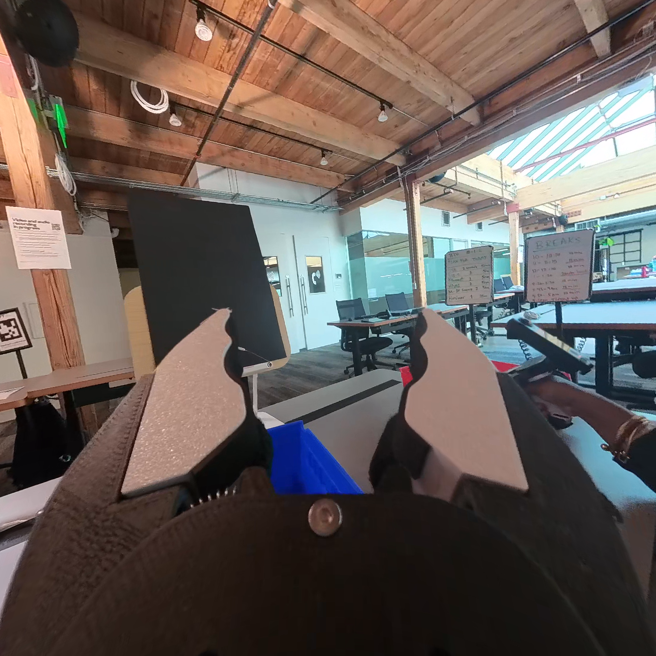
viewer distance to the surface at (64, 182) (metres) = 3.05
the surface at (633, 189) z distance from camera (metres) = 4.50
farthest of the surface at (275, 401) and the surface at (331, 101) = surface at (331, 101)
camera-nearest of the surface at (501, 427) and the surface at (652, 381) = surface at (501, 427)
